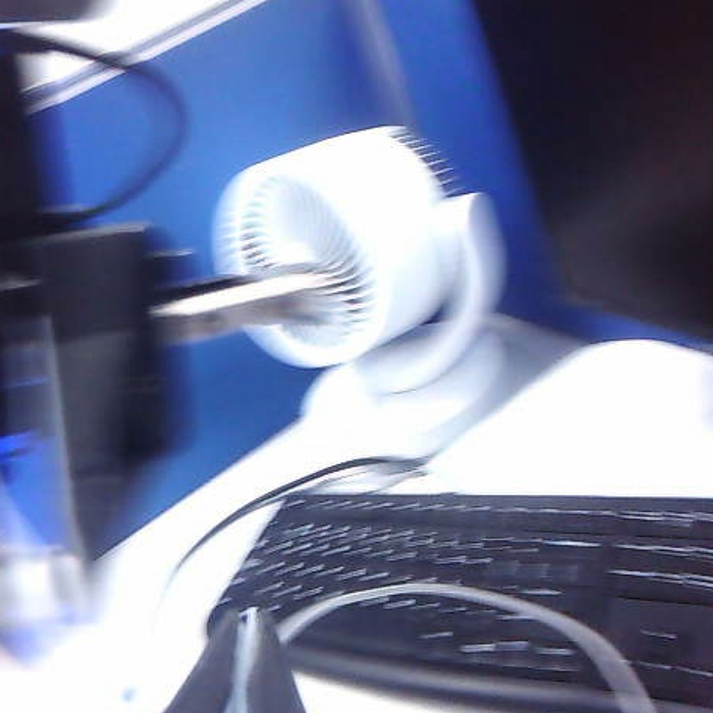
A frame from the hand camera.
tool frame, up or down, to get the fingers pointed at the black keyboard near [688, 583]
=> down
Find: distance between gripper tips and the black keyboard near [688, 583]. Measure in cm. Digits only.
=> 37.1
